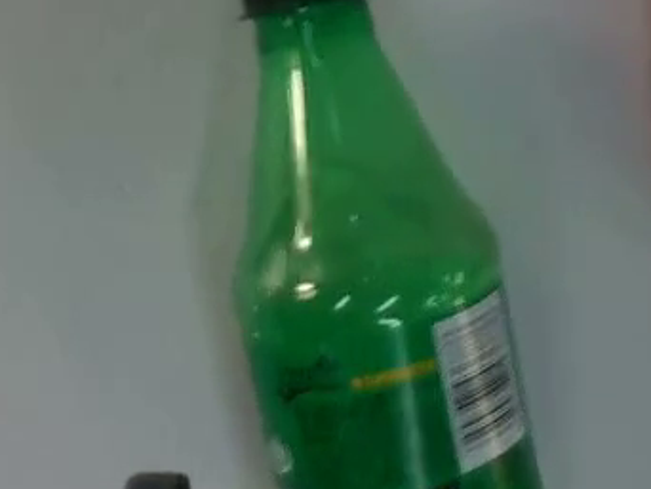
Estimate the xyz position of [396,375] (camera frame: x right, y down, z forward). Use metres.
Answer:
(0.014, 0.027, 0.239)

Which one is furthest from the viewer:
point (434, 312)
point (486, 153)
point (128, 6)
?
point (486, 153)

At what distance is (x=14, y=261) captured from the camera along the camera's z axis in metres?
0.269

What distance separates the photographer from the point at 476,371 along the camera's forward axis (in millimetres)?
245

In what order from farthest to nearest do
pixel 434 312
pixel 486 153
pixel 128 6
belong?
pixel 486 153, pixel 128 6, pixel 434 312

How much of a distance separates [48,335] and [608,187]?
14.7cm

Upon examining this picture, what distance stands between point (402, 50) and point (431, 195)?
0.173 feet

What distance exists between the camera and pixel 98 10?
0.881 ft

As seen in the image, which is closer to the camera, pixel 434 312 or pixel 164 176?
pixel 434 312

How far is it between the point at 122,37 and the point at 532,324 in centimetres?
12.7

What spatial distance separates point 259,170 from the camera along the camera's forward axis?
0.262m

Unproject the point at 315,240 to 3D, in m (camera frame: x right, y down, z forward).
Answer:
(-0.002, -0.001, 0.247)

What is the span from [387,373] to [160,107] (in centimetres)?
8.6

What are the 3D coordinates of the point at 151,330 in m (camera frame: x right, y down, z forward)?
(-0.042, 0.021, 0.280)

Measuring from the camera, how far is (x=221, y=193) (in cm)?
28.1

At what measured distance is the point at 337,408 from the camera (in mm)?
241

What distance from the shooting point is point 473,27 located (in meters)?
0.294

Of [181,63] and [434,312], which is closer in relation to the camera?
[434,312]

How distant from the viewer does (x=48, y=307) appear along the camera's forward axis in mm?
273

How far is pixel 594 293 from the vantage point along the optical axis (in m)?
0.311

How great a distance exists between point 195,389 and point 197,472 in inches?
0.83

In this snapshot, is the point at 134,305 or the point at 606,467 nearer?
the point at 134,305

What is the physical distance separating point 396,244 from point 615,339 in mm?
96
